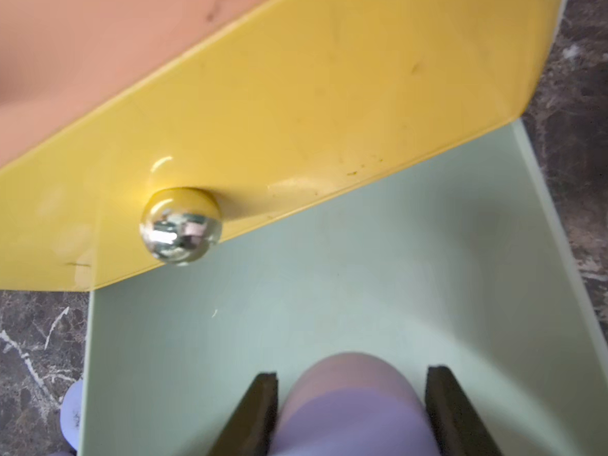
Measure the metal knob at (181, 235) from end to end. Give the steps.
Real span: about 2.1 cm
Edges: (181, 188), (181, 264)
Span in pixels = 264 - 188 = 76 px
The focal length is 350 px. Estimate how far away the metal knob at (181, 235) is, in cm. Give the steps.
Depth = focal length * real span / span in pixels = 350 * 2.1 / 76 = 9.7 cm
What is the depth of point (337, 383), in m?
0.077
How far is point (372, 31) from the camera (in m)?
0.062
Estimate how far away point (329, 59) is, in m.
0.065
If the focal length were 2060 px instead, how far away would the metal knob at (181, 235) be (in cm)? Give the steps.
Depth = focal length * real span / span in pixels = 2060 * 2.1 / 76 = 56.9 cm
